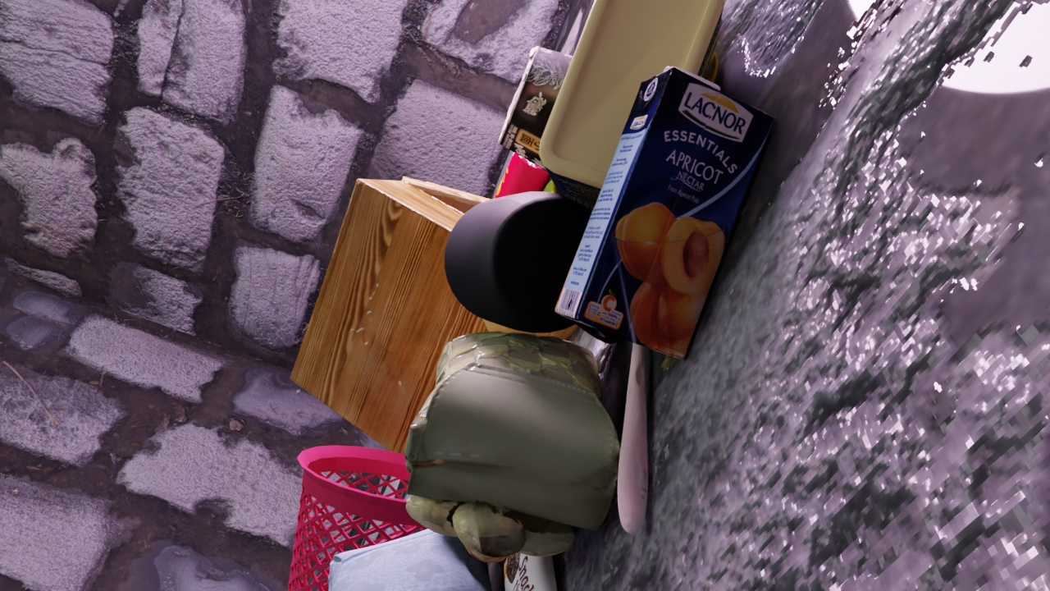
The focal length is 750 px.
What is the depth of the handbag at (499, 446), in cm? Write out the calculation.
Endpoints: (500, 331), (500, 559)
Real size ~ 13.4 cm
Apparent size = 559 - 331 = 228 px
Distance = focal length * real size / apparent size = 750 * 13.4 / 228 = 44.1 cm
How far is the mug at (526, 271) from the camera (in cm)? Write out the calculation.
Endpoints: (444, 250), (577, 250)
Real size ~ 8.3 cm
Apparent size = 577 - 444 = 133 px
Distance = focal length * real size / apparent size = 750 * 8.3 / 133 = 46.8 cm
